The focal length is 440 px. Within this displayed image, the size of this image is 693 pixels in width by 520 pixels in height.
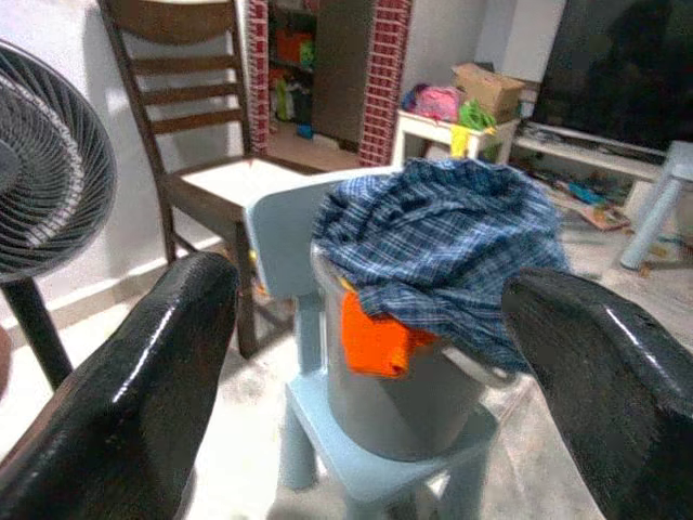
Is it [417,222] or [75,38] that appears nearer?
[417,222]

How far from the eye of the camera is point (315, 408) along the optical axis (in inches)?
29.85

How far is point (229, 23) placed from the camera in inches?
51.11

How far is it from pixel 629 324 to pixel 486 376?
43.1 centimetres

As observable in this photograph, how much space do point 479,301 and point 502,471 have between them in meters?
0.739

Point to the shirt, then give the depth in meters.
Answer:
[443, 233], 0.470 meters

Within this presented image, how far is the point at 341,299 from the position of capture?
0.524 meters

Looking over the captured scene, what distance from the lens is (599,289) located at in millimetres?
80

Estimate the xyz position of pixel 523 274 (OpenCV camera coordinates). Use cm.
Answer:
(3.8, 0.3, 9.8)

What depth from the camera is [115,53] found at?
1.069 metres

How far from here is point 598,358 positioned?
7.1 centimetres

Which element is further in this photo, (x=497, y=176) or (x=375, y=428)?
(x=375, y=428)

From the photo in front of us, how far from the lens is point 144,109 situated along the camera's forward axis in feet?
3.724

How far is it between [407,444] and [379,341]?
0.265 m

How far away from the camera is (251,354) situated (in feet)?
4.035

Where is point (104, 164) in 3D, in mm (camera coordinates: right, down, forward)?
(-287, -113, 517)

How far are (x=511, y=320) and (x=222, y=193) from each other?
1106mm

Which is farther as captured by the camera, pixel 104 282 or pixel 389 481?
pixel 104 282
